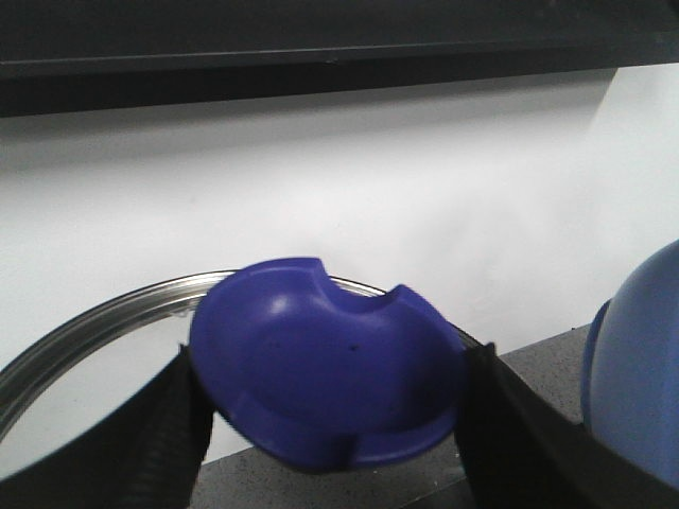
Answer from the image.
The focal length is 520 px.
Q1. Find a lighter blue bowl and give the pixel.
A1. [637, 371]

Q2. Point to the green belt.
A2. This photo doesn't show any green belt.

